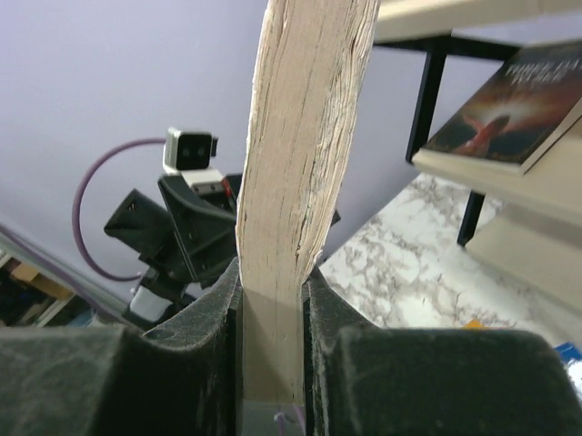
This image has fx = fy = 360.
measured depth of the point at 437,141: 46.7 centimetres.
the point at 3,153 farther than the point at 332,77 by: 48.8 centimetres.
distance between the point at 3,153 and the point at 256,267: 68.5 centimetres.
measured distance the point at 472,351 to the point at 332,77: 8.5 centimetres.
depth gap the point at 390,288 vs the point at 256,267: 56.3 centimetres.
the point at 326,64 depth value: 9.8 centimetres.
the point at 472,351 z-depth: 3.2 centimetres.
